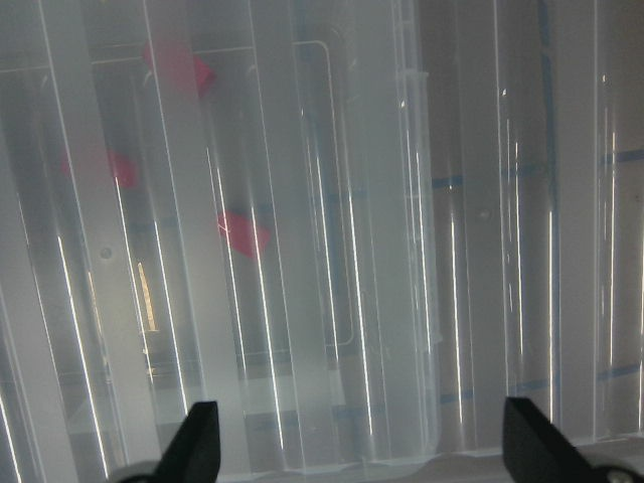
Q1. How far must I translate sideways so my jaws align with the red block at x=235, y=228, in centimeters? Format: JSON Positive means right.
A1. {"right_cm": -10}

Q2. how far is the red block at x=235, y=228 in front of gripper along the direction its pointing
Use centimeters. Format: JSON
A2. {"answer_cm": 31}

